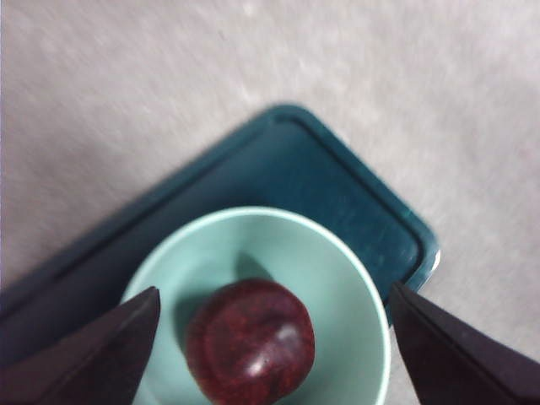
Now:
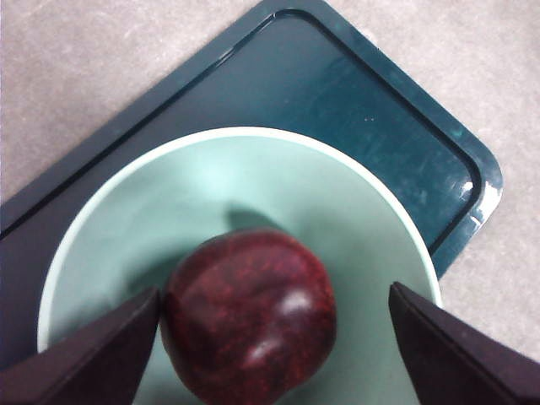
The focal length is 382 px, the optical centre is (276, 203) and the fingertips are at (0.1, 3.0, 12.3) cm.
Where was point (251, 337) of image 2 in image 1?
[258, 354]
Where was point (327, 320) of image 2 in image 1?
[309, 345]
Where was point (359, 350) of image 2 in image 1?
[330, 375]
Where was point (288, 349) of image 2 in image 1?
[283, 364]
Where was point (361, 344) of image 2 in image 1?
[332, 371]
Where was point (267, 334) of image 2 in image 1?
[269, 352]
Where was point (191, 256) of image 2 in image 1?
[218, 298]
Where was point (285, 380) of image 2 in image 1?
[279, 387]
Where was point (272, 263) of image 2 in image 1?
[273, 303]
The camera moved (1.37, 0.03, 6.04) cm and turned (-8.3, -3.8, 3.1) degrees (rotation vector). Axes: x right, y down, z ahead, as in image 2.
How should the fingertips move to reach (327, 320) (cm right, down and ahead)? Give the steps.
In image 1: (309, 345)
Lens distortion: small
With the camera's turn undone = (309, 345) rotated by (8.3, 3.8, -3.1) degrees = (339, 283)
Parallax in y = 283 - 320 = -37 px
Pixels from centre = 283 - 203 = 80 px
Depth = (focal length · move down - pixels from centre · move ahead) / parallax = (382 · 0.03 - 80 · 6.04) / (-37) = (11.46 - 483.2) / (-37) = -471.74 / (-37) = 12.7 cm
Right of the camera = (x - centre x) · depth / focal length = (327 - 276) · 12.7 / 382 = 1.7 cm
Down from the camera = (y - centre y) · depth / focal length = (320 - 203) · 12.7 / 382 = 3.9 cm
Offset = (right, down, depth) - fingertips = (1.7, 3.9, 12.7) - (0.1, 3.0, 12.3) = (1.6, 0.9, 0.4) cm
If I closed now, would that point be between the fingertips? maybe
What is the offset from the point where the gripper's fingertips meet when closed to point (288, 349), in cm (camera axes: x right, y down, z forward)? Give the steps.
In image 1: (283, 364)
Lens distortion: small
With the camera's turn undone = (283, 364) rotated by (8.3, 3.8, -3.1) degrees = (314, 301)
Parallax in y = 301 - 349 = -48 px
Pixels from centre = 301 - 203 = 98 px
Depth = (focal length · move down - pixels from centre · move ahead) / parallax = (382 · 0.03 - 98 · 6.04) / (-48) = (11.46 - 591.92) / (-48) = -580.46 / (-48) = 12.1 cm
Right of the camera = (x - centre x) · depth / focal length = (288 - 276) · 12.1 / 382 = 0.4 cm
Down from the camera = (y - centre y) · depth / focal length = (349 - 203) · 12.1 / 382 = 4.6 cm
Offset = (right, down, depth) - fingertips = (0.4, 4.6, 12.1) - (0.1, 3.0, 12.3) = (0.3, 1.6, -0.2) cm
If I closed now, would that point be between the fingertips? maybe
